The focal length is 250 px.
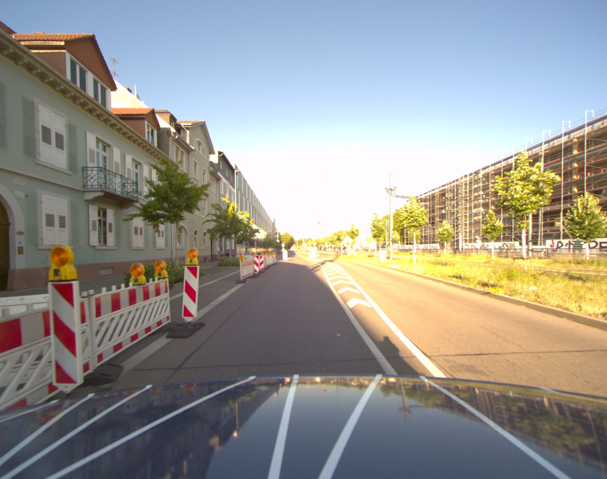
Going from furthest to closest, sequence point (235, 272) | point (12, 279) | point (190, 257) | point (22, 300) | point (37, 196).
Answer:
1. point (190, 257)
2. point (235, 272)
3. point (37, 196)
4. point (12, 279)
5. point (22, 300)

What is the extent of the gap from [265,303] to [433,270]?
1089cm

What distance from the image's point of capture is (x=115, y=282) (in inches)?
461

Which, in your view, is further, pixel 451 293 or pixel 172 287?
pixel 172 287

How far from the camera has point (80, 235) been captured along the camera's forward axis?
1114 cm

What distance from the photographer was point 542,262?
23635 mm

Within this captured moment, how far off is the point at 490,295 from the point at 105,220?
1692 cm

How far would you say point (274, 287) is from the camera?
10.7 meters

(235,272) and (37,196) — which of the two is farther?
(235,272)

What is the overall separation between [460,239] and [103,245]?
7135 centimetres

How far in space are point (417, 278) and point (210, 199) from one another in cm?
2540

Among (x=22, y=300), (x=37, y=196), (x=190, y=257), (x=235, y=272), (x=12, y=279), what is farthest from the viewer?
(x=190, y=257)

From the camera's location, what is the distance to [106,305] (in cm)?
325

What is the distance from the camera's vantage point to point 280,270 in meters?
19.3

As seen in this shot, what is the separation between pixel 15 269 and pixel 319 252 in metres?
73.3

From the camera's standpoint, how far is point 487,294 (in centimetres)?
732

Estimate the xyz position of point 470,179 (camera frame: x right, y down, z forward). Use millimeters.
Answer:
(43032, -15331, 65392)

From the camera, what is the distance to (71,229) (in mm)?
10672

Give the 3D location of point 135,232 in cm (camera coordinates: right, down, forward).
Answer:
(-1053, -39, 1515)

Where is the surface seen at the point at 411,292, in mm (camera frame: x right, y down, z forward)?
(3739, 1860, 8502)

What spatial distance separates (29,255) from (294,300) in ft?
33.0

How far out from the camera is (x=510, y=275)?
32.9 ft
